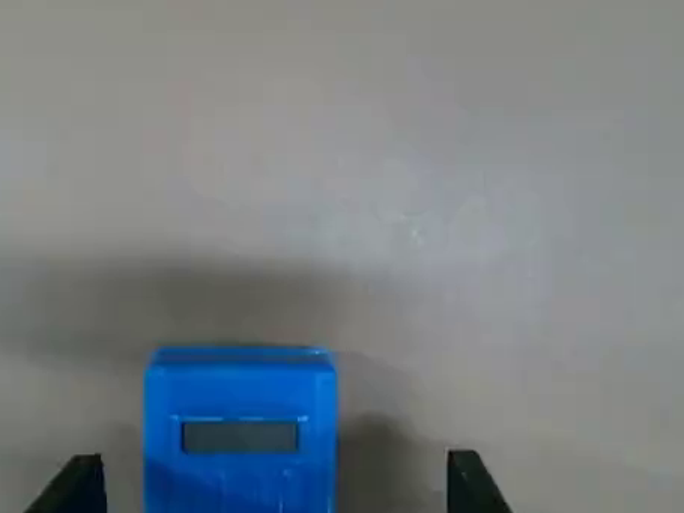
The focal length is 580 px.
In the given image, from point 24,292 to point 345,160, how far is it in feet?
0.358

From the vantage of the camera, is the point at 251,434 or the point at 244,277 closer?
the point at 251,434

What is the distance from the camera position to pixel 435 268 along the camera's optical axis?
18.6cm

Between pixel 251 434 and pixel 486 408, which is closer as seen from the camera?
pixel 251 434

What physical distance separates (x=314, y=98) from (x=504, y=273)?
0.082 m

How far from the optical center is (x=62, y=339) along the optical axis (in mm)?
178

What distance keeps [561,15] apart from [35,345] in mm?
198

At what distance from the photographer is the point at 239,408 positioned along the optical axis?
0.497 feet

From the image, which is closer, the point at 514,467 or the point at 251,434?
the point at 251,434

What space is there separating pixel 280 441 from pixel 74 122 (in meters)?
0.117

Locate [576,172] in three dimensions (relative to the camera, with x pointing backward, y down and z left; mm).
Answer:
(-189, -27, -75)

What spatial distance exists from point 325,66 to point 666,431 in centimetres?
15.9

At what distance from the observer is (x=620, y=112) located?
0.191m

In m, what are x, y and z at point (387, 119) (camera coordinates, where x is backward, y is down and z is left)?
(-0.186, -0.044, -0.014)

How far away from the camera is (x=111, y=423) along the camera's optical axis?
178mm

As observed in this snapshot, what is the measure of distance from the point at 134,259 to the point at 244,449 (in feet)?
0.229

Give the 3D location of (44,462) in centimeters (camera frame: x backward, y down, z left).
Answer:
(-17.7, 6.4, 9.3)

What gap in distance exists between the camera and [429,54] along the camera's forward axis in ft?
0.614

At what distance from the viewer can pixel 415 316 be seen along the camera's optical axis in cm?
18.5

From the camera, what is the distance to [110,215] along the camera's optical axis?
18.0 centimetres

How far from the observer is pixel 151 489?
0.147m
